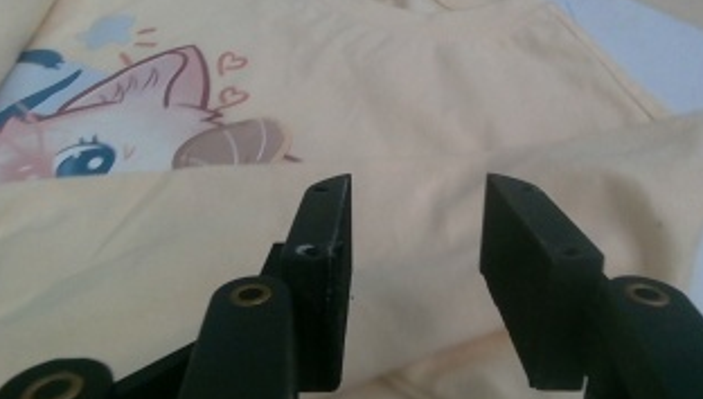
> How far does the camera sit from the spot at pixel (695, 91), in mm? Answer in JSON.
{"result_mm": 213}
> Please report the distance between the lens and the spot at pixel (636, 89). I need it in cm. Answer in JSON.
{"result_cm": 21.2}
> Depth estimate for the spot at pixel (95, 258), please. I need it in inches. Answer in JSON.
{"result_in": 6.6}
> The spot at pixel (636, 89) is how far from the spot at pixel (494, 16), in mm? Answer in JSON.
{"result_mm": 73}
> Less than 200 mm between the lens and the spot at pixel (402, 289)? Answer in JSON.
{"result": true}
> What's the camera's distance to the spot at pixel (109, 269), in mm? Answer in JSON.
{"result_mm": 164}
